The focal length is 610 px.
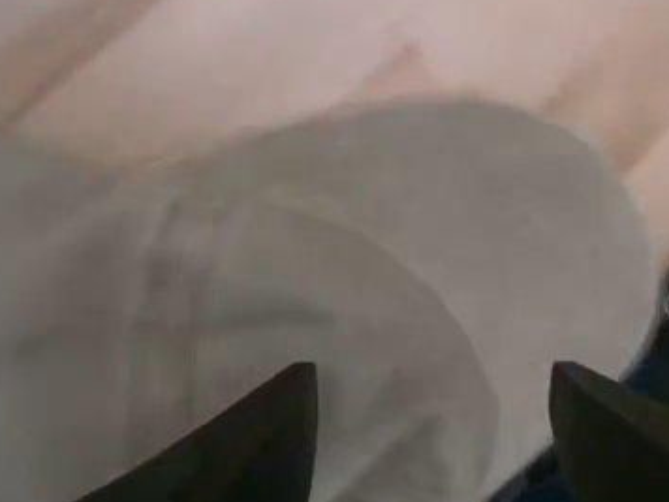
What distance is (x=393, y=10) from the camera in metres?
0.175

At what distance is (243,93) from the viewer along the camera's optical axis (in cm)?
16.3

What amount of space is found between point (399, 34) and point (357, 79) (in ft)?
0.059

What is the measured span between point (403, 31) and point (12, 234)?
11.5cm

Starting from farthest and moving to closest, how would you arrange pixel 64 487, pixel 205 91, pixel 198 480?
pixel 205 91, pixel 64 487, pixel 198 480

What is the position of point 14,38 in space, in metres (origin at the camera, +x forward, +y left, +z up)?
(0.141, 0.069, 0.046)

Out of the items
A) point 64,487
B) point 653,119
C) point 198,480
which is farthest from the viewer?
point 653,119

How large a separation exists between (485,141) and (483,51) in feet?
0.104

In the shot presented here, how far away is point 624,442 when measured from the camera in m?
0.074

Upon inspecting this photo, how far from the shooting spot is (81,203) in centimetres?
14.8

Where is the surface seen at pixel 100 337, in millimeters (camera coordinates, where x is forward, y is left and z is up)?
(144, 54, -20)

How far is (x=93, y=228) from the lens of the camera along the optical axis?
14.5cm

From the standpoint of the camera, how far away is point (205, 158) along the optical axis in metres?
0.160

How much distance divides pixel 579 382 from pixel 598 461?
0.041ft

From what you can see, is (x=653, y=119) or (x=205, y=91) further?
(x=653, y=119)

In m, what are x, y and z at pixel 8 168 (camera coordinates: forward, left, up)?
(0.145, 0.073, 0.018)

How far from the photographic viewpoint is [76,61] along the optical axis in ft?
0.481

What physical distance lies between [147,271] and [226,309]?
0.066ft

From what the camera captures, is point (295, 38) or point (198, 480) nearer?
point (198, 480)

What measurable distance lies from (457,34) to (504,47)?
1.8 cm

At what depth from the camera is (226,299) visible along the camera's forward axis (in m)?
0.146

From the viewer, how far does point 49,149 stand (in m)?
0.148
